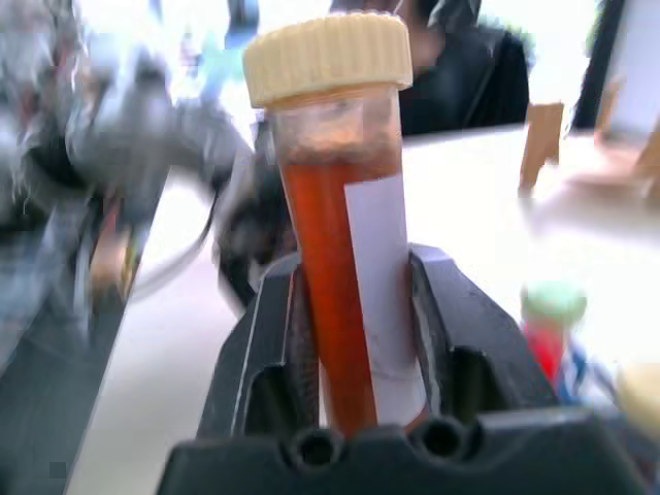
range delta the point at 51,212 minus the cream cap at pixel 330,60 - 26.0 cm
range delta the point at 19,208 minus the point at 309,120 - 24.1 cm
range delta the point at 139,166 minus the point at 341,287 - 20.7 cm
